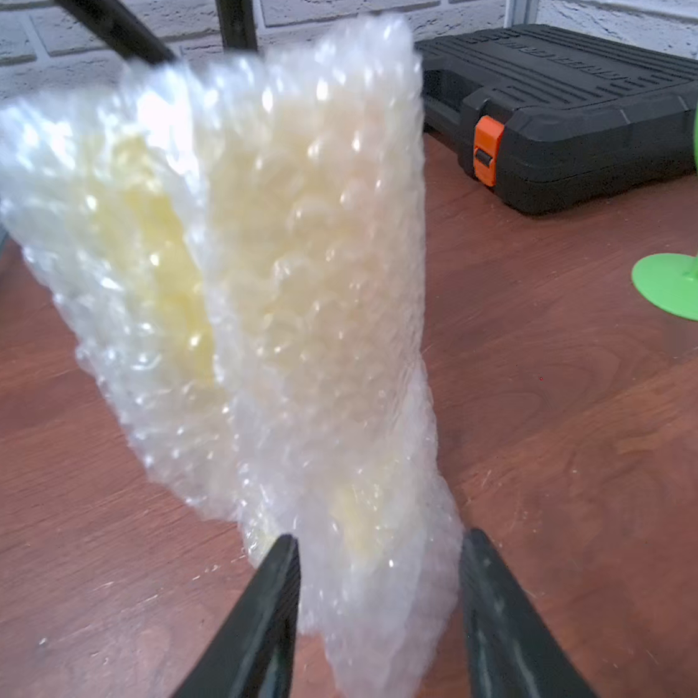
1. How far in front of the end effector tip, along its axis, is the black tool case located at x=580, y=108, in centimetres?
32.3 cm
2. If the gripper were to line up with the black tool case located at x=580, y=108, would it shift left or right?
Right
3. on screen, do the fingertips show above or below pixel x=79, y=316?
Below
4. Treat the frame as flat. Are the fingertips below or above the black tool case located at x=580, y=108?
Below
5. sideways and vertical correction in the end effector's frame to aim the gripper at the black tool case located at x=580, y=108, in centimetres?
15.9 cm right, then 7.8 cm up
